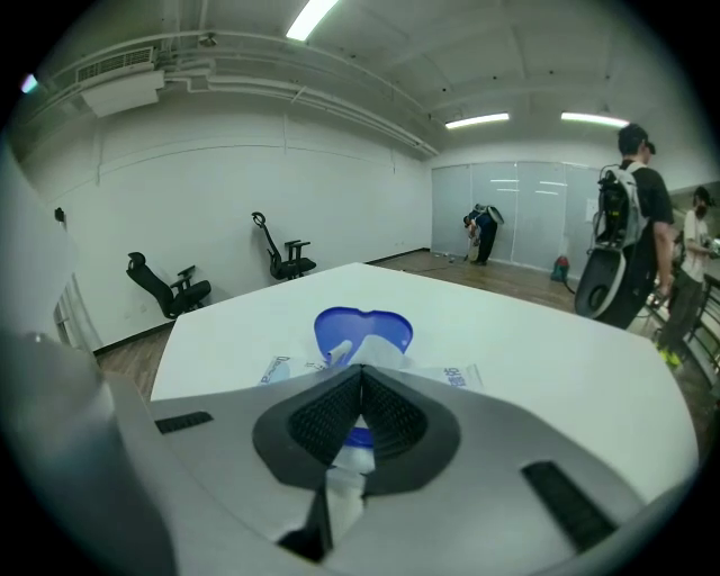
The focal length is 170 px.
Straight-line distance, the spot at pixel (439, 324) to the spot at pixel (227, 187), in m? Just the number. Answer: 2.61
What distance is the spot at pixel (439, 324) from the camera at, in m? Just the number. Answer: 0.26
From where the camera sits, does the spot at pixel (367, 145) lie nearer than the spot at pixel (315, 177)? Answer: No.
